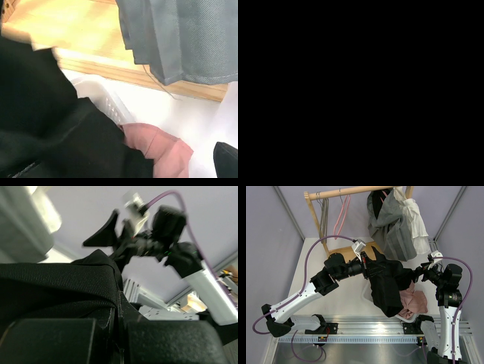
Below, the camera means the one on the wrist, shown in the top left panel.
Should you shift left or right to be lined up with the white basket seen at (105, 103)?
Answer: Left.
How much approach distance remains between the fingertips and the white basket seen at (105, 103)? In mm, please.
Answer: ~200 millimeters.
